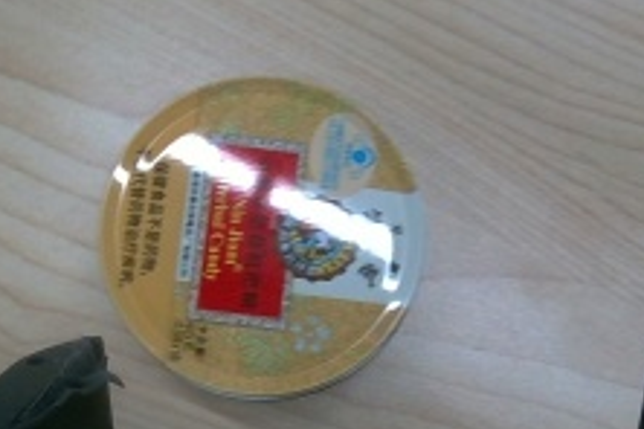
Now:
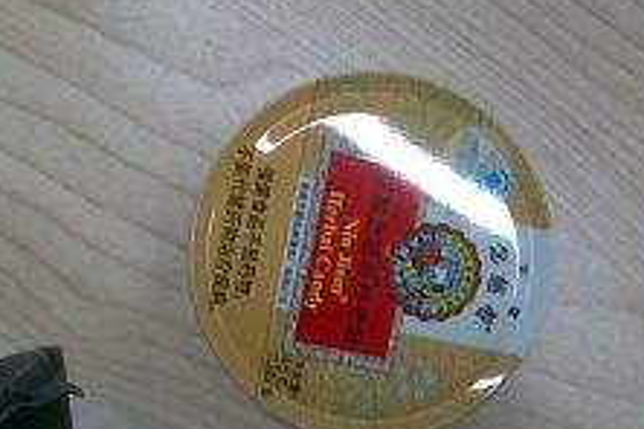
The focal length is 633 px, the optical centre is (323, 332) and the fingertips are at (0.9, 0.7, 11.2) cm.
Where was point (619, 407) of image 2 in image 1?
[527, 368]
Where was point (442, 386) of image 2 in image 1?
[335, 339]
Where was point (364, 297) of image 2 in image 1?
[255, 264]
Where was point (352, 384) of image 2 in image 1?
[252, 343]
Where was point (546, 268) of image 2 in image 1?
[418, 226]
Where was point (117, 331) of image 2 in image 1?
[53, 333]
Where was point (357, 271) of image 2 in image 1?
[248, 243]
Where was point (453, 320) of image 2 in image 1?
[339, 278]
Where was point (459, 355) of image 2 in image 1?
[348, 309]
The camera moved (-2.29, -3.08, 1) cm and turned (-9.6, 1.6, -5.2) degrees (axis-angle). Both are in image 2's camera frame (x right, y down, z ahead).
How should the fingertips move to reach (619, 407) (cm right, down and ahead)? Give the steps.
Match in image 1: (527, 368)
Lens distortion: small
With the camera's turn undone = (527, 368) rotated by (9.6, -1.6, 5.2) degrees = (509, 279)
Parallax in y = 279 − 407 = -128 px
Pixels from centre = 279 − 332 = -53 px
Depth = (focal length × move down − pixels from centre × move ahead) / parallax = (633 × (-3.08) − (-53) × 1) / (-128) = (-1949.64 − (-53)) / (-128) = -1896.64 / (-128) = 14.8 cm
Right of the camera = (x − centre x) × depth / focal length = (619 − 323) × 14.8 / 633 = 6.9 cm
Down from the camera = (y − centre y) × depth / focal length = (407 − 332) × 14.8 / 633 = 1.8 cm
From the fingertips = (right, down, depth) − fingertips = (6.9, 1.8, 14.8) − (0.9, 0.7, 11.2) = (6.0, 1.1, 3.6) cm
Would the fingertips close on that exact spot? no
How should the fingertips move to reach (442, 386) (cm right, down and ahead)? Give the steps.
Match in image 1: (335, 339)
Lens distortion: small
With the camera's turn undone = (335, 339) rotated by (9.6, -1.6, 5.2) degrees = (322, 233)
Parallax in y = 233 − 386 = -153 px
Pixels from centre = 233 − 332 = -99 px
Depth = (focal length × move down − pixels from centre × move ahead) / parallax = (633 × (-3.08) − (-99) × 1) / (-153) = (-1949.64 − (-99)) / (-153) = -1850.64 / (-153) = 12.1 cm
Right of the camera = (x − centre x) × depth / focal length = (442 − 323) × 12.1 / 633 = 2.3 cm
Down from the camera = (y − centre y) × depth / focal length = (386 − 332) × 12.1 / 633 = 1.0 cm
From the fingertips = (right, down, depth) − fingertips = (2.3, 1.0, 12.1) − (0.9, 0.7, 11.2) = (1.4, 0.3, 0.9) cm
Would the fingertips close on that exact spot? maybe
